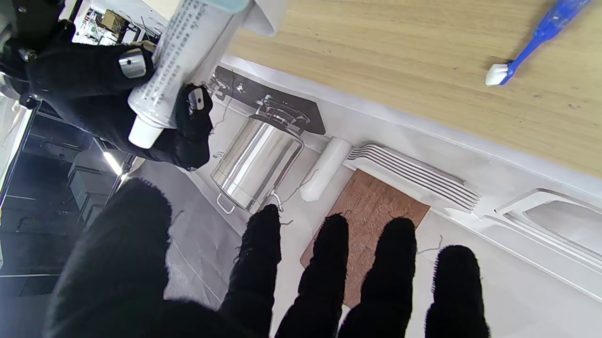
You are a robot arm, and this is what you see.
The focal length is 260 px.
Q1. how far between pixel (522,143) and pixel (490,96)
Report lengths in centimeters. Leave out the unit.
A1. 13

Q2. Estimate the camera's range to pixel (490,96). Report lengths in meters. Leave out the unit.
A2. 0.31

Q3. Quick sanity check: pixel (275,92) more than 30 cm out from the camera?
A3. yes

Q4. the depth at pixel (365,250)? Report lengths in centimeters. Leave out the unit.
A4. 55

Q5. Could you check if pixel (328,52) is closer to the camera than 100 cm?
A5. yes

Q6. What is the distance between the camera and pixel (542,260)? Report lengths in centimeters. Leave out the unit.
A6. 40

